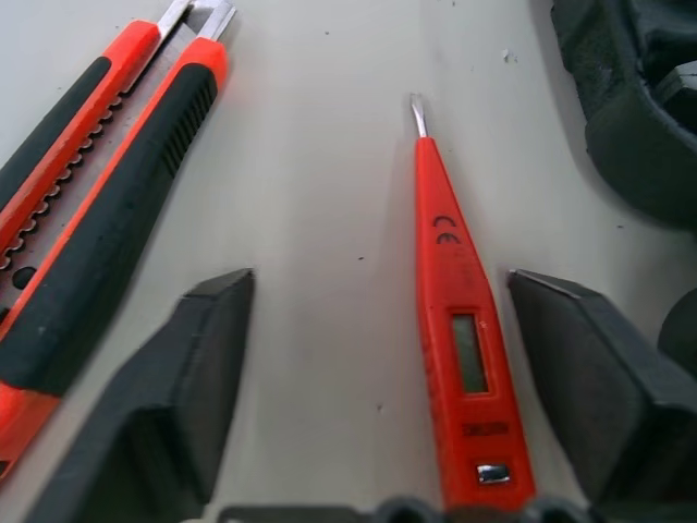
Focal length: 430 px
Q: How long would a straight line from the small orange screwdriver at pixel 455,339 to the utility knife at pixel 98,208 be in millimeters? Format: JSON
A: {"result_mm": 81}
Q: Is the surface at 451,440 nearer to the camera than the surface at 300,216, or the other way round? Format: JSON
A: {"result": "surface at 451,440"}
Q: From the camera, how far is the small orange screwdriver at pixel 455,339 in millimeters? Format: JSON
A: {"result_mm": 89}
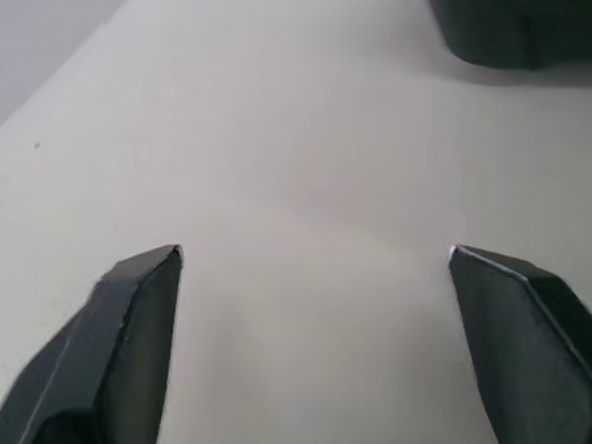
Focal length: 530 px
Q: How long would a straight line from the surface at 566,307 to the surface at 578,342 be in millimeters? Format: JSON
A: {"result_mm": 7}
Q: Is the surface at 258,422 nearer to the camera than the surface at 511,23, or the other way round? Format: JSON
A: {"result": "surface at 258,422"}
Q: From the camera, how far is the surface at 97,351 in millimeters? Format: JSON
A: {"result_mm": 63}
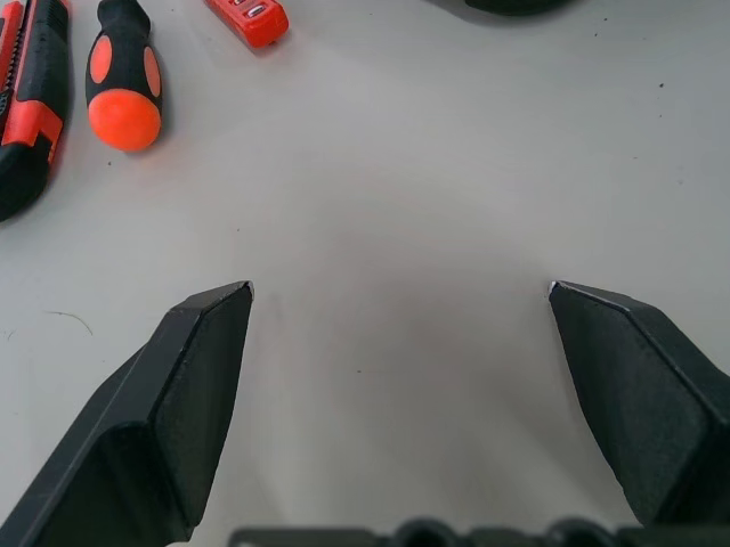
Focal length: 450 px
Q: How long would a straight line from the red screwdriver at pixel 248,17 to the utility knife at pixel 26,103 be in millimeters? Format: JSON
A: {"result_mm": 91}
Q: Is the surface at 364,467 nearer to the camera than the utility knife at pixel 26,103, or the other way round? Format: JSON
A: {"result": "surface at 364,467"}
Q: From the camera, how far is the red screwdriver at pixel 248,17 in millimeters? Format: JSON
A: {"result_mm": 157}
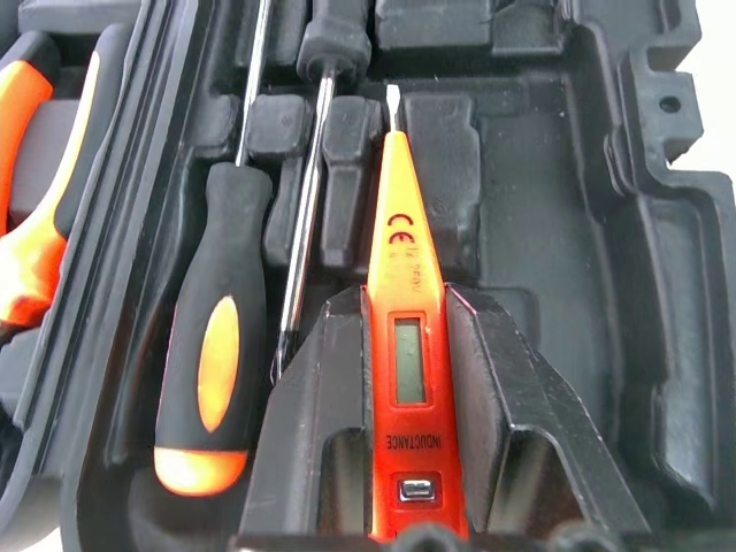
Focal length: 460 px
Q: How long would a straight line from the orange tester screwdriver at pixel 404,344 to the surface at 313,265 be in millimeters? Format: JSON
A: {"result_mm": 44}
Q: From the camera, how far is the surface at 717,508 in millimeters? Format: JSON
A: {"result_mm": 85}
